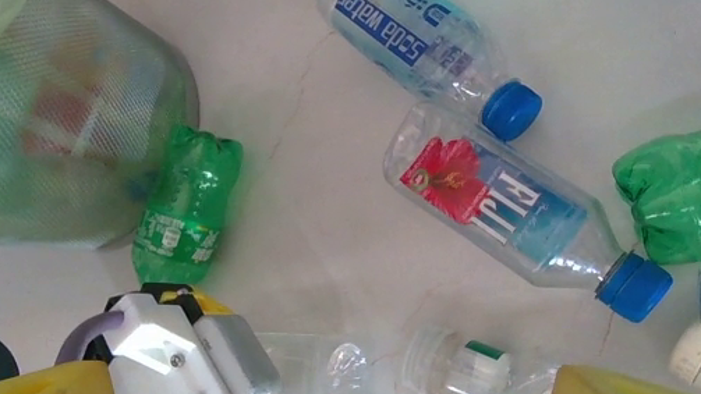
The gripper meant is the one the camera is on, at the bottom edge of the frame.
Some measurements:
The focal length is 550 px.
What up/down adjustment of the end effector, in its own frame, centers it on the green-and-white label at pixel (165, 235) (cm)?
13.0 down
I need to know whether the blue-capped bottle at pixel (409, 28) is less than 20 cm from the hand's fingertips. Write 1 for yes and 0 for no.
0
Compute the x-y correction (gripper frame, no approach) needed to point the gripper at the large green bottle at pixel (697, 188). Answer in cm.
16.5 right / 3.5 down
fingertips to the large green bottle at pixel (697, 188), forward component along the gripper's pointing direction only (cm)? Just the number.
15.2
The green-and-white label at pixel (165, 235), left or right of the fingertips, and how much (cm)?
11.8 left
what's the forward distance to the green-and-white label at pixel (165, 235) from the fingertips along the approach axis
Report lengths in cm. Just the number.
26.7
